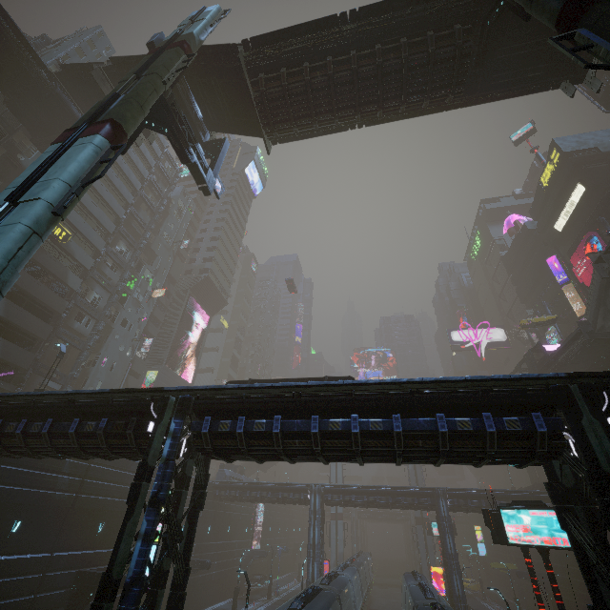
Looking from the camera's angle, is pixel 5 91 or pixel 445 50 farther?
pixel 5 91

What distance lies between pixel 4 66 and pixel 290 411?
3749cm

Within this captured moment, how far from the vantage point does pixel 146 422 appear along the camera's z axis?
11.7 m

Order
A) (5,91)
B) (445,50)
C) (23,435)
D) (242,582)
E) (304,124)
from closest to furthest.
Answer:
(23,435), (445,50), (304,124), (5,91), (242,582)

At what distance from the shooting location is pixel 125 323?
4278 centimetres

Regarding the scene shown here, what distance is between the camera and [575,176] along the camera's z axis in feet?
142

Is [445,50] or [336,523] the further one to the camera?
[336,523]

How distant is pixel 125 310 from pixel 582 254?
2424 inches

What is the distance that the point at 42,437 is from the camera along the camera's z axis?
41.5ft

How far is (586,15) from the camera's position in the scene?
280 inches

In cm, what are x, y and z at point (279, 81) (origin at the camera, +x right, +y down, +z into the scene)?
(-142, -1253, 1709)

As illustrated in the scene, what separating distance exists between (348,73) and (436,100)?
544 centimetres

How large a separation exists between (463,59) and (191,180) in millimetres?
68264

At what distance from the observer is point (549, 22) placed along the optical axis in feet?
27.6

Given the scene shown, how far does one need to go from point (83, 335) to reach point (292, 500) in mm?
31370

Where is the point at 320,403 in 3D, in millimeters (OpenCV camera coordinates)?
(541, 3394, 10492)

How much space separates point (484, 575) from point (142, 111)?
3628 inches

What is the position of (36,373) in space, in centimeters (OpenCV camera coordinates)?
(-2563, 651, 2914)

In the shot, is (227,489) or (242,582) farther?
(242,582)

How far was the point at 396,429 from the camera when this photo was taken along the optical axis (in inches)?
378

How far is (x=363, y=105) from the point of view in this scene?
1766 centimetres

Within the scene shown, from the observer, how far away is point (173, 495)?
40.6 feet

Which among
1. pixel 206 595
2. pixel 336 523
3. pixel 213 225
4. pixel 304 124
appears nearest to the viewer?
pixel 304 124
